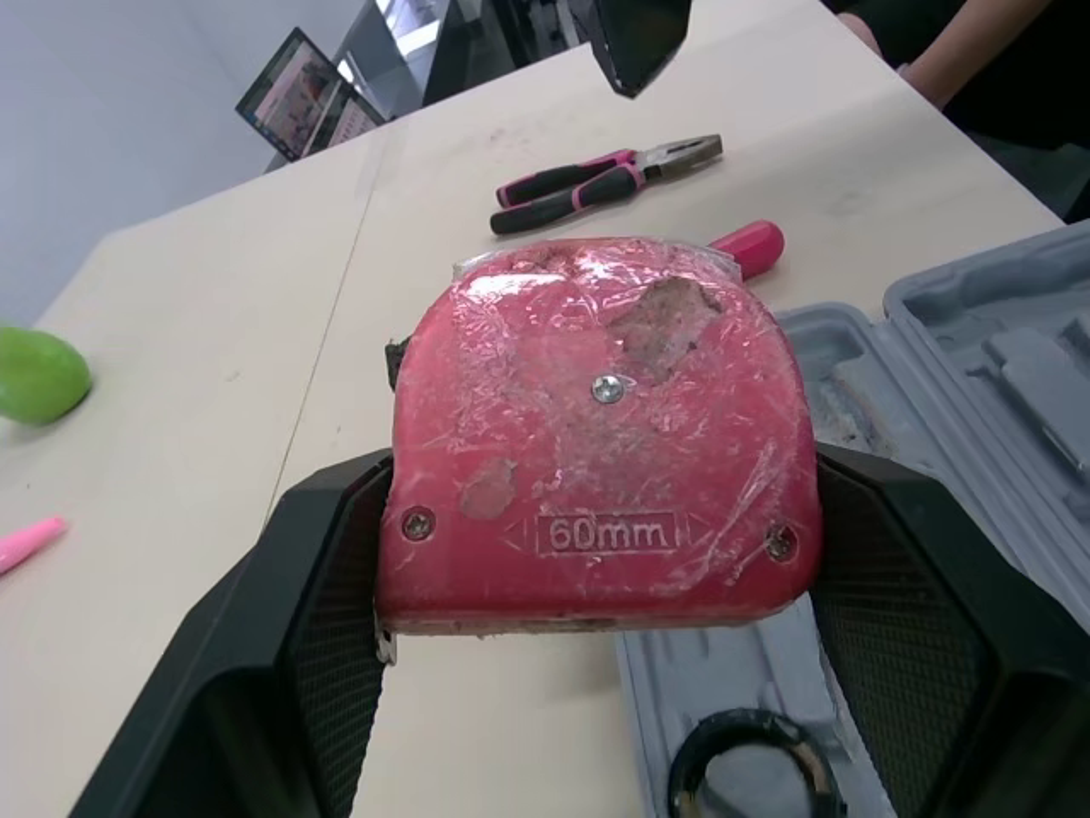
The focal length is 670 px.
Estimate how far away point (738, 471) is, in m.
0.084
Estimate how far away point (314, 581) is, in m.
0.068
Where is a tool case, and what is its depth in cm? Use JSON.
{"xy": [963, 387], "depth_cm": 22.5}
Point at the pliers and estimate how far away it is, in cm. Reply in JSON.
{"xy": [539, 200], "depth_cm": 43.4}
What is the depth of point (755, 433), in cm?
8.6
